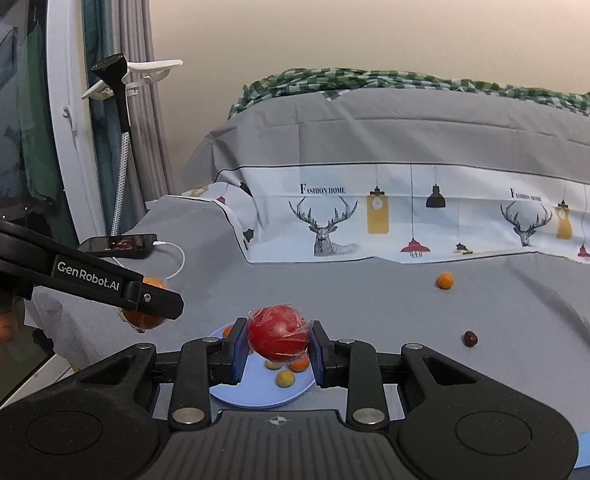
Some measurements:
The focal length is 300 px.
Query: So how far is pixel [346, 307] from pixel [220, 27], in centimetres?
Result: 105.5 centimetres
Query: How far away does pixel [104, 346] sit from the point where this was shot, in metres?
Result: 0.340 metres
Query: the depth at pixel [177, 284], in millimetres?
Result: 507 millimetres
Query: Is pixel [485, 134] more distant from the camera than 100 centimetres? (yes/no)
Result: No
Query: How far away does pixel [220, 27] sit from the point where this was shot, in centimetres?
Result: 92.0 centimetres
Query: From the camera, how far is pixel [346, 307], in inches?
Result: 22.9 inches
